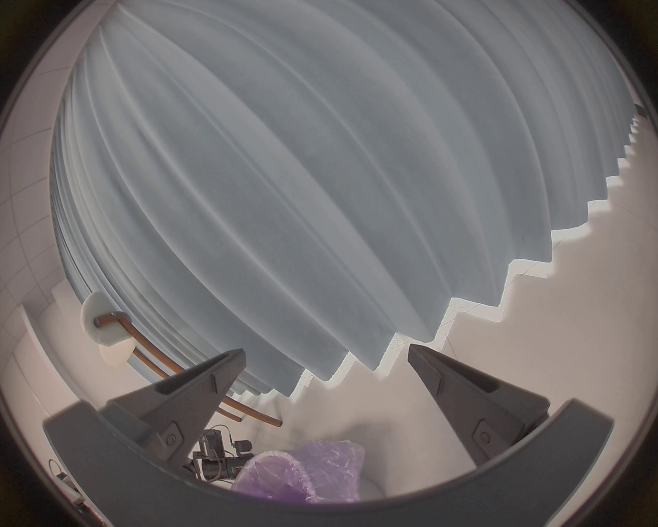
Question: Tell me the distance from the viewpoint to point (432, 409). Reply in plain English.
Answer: From the viewpoint of this photo, point (432, 409) is 30.8 centimetres away.

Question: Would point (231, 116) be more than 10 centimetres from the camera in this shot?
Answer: yes

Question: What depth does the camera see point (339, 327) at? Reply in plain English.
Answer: Point (339, 327) lies at roughly 43.3 centimetres from the camera.

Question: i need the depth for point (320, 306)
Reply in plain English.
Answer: The distance from the camera to point (320, 306) is 41.4 centimetres.

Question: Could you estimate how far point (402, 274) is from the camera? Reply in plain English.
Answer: The scene depth at point (402, 274) is 35.1 centimetres.

